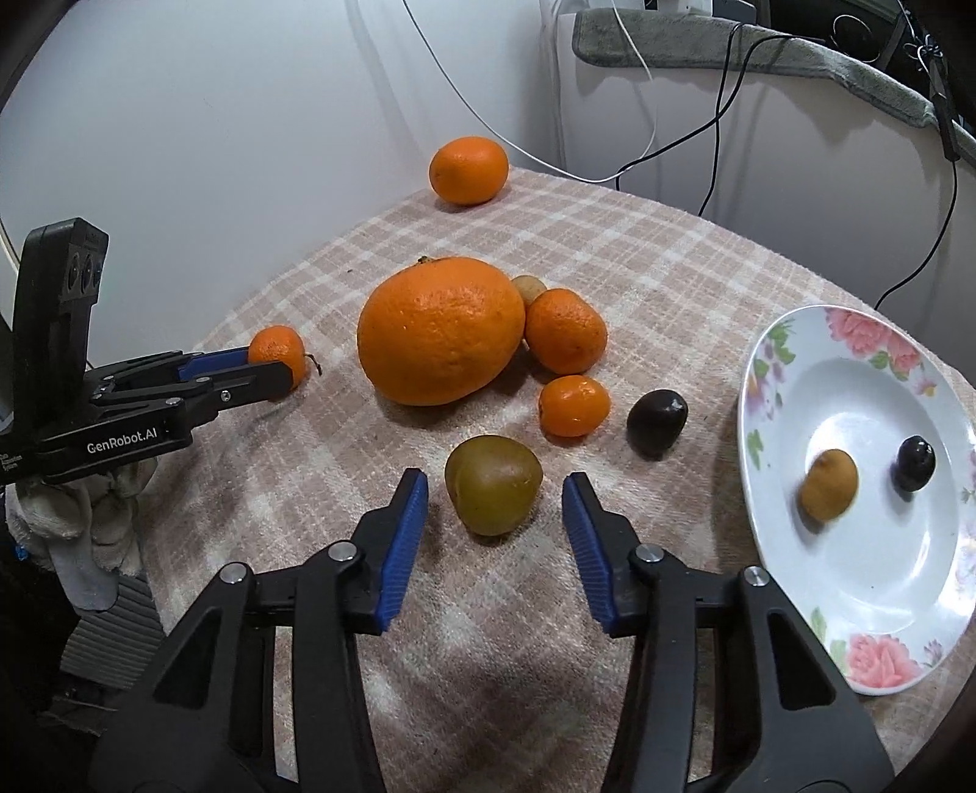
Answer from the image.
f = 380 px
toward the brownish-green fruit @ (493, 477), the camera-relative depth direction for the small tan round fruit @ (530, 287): closer
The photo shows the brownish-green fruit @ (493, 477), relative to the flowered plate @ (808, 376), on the left.
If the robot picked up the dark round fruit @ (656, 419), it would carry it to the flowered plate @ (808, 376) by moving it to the right in the frame.
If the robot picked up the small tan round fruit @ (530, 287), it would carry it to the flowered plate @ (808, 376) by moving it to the right in the frame.
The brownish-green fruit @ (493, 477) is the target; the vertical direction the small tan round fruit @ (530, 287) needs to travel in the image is down.
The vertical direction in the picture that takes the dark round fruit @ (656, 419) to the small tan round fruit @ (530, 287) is up.
